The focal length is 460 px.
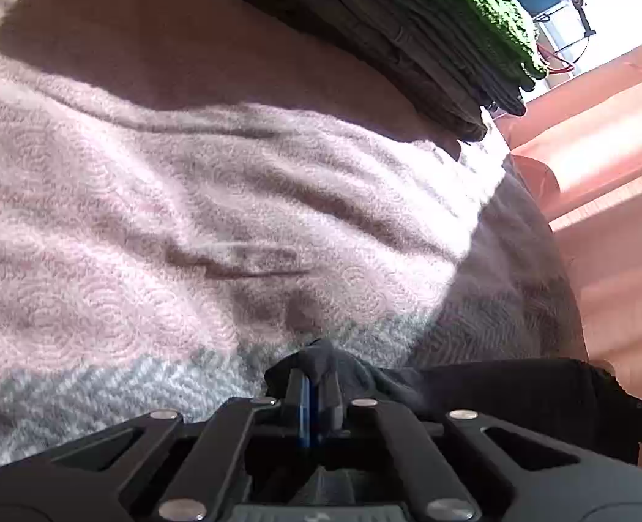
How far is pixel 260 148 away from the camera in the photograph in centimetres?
24.3

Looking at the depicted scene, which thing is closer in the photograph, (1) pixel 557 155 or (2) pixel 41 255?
(2) pixel 41 255

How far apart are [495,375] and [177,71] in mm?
242

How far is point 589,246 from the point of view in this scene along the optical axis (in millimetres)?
941

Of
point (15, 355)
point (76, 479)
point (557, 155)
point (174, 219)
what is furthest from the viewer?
point (557, 155)

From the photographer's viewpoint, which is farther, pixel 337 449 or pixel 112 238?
pixel 112 238

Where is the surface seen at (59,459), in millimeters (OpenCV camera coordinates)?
(-48, 36, 69)

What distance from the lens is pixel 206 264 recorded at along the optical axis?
0.634ft

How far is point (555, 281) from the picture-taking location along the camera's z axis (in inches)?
15.84

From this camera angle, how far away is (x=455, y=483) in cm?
6.6

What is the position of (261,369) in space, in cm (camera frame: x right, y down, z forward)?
(-2.4, 4.4, 18.3)

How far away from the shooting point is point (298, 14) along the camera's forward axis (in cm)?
33.8

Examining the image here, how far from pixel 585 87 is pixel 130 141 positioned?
1029 millimetres

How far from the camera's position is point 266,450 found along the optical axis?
93mm

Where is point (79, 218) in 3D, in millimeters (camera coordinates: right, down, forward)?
(-94, -17, 160)

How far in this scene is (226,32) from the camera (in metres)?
0.28

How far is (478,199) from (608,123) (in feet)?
2.41

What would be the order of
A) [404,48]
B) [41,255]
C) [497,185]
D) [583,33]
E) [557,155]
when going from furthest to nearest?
[583,33], [557,155], [497,185], [404,48], [41,255]

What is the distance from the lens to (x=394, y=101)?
14.38 inches

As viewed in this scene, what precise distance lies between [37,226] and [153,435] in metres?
0.11

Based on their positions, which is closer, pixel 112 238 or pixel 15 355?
pixel 15 355

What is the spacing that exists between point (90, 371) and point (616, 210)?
1056 mm

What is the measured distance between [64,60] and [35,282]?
4.77 inches
